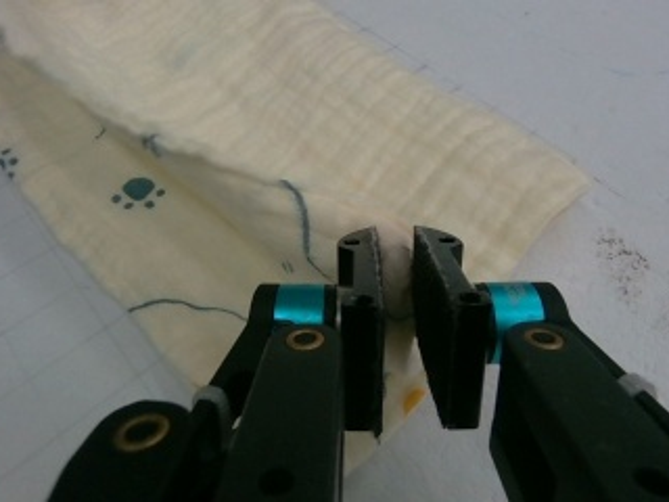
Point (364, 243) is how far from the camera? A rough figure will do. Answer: 97 mm
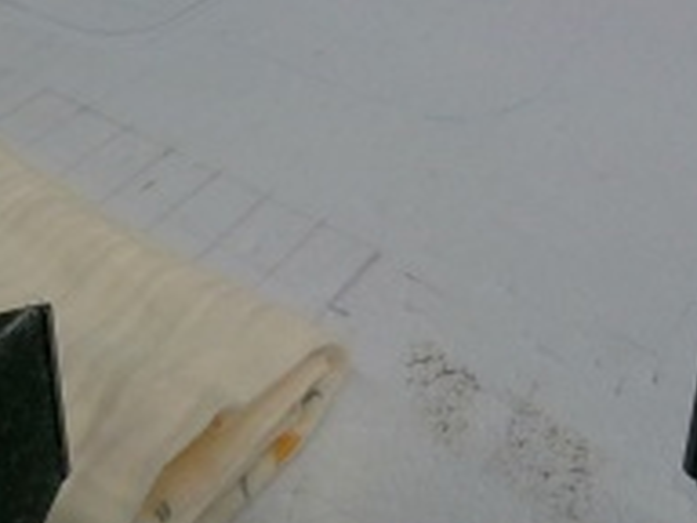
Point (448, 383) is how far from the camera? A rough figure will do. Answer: 190 mm
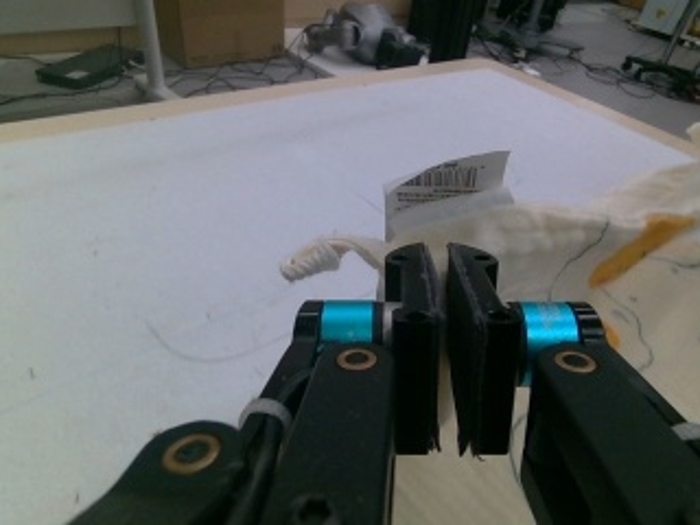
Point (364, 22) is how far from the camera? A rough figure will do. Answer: 2328 mm
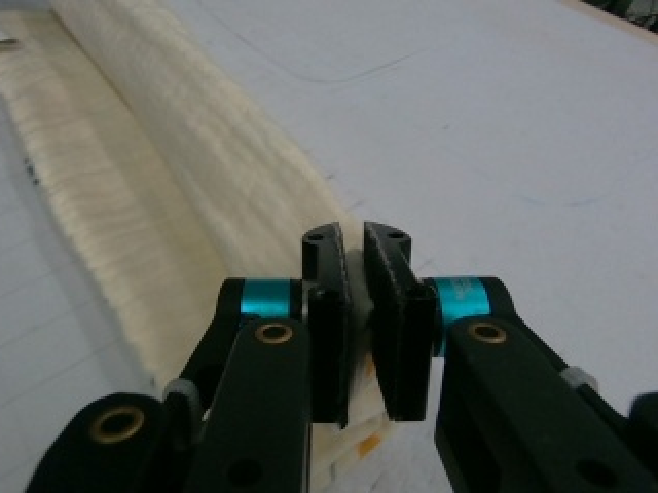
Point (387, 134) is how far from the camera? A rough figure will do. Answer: 223 mm
